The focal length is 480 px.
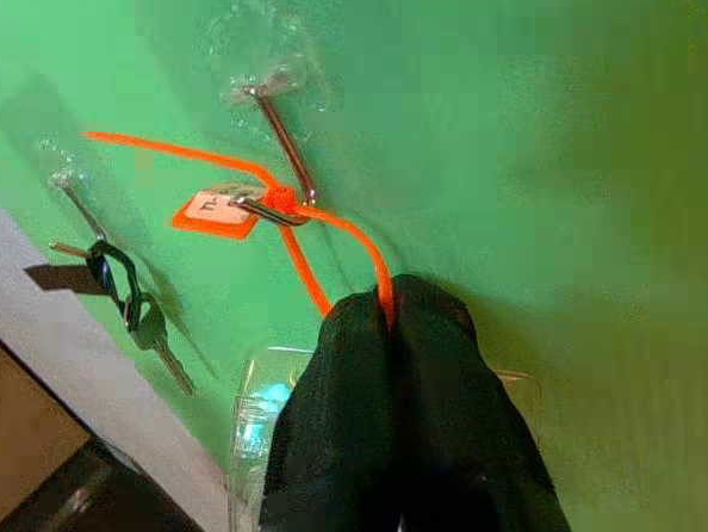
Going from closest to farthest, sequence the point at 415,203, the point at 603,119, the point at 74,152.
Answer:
the point at 603,119 → the point at 415,203 → the point at 74,152

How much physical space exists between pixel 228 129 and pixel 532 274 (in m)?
0.07

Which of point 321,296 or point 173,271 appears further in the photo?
point 173,271

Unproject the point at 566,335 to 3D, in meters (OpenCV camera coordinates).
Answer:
(0.039, 0.013, 0.090)

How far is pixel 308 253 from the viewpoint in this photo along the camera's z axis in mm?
114

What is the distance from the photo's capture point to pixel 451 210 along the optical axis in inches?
3.30

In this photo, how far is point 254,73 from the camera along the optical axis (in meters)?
0.09

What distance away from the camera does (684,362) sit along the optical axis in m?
0.08

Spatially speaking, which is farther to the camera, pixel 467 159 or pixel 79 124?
pixel 79 124

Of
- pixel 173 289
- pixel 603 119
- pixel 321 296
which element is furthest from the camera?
pixel 173 289

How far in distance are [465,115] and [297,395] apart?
0.159 feet

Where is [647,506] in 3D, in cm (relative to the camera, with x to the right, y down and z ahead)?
(6.7, 5.5, 11.2)

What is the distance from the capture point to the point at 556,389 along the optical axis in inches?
3.99

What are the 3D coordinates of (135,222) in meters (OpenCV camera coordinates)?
(-0.071, -0.014, 0.153)

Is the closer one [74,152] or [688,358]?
[688,358]

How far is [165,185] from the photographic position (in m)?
0.13

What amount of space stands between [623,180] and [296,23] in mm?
55

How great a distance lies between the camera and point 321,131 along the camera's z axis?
0.09 m

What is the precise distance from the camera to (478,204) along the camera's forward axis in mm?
80

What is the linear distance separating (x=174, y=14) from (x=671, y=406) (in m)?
0.12

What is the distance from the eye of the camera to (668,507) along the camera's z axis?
109 mm

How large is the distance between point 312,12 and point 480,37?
2.7 centimetres

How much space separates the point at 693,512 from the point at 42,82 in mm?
189
